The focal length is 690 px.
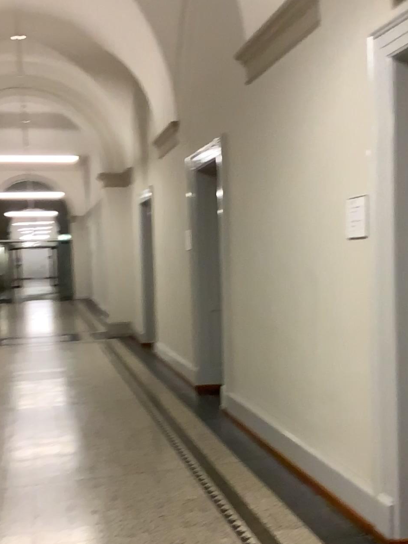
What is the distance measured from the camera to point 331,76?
13.3 ft

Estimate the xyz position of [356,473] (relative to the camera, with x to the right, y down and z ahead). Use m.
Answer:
(0.83, 1.09, 3.69)

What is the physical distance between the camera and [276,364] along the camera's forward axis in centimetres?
450

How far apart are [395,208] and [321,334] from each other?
1.06 meters

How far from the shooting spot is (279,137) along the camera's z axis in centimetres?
440

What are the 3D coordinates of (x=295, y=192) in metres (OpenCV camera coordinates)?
(0.56, -0.48, 4.21)

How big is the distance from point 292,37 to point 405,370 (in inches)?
81.9

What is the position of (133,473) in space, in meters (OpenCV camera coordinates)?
(-0.47, 1.36, 4.60)

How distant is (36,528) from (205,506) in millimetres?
962

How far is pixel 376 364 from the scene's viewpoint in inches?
131

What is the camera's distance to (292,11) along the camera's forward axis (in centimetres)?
409

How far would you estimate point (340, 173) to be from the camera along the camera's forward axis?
368 cm

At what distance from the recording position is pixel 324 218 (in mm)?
3969

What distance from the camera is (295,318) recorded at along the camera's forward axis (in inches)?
168

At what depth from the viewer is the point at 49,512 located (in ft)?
12.9
